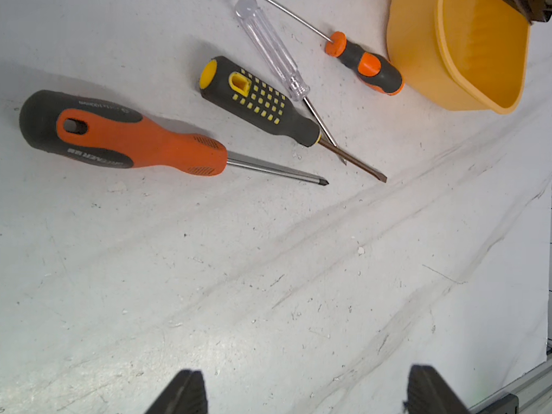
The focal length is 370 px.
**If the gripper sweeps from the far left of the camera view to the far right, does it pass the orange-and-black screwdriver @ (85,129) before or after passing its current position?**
before

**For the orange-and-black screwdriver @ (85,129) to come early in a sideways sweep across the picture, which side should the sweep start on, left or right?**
left

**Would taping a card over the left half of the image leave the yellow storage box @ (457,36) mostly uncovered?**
yes

